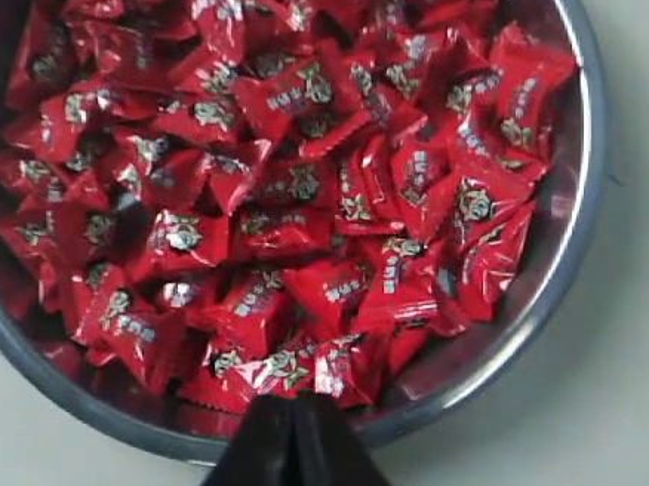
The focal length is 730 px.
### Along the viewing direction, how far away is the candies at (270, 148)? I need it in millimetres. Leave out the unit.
246

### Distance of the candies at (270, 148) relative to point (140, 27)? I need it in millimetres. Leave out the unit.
76

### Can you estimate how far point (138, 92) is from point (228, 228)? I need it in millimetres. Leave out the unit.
57

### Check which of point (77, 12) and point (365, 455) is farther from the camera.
point (77, 12)

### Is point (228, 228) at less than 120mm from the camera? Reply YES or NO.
NO

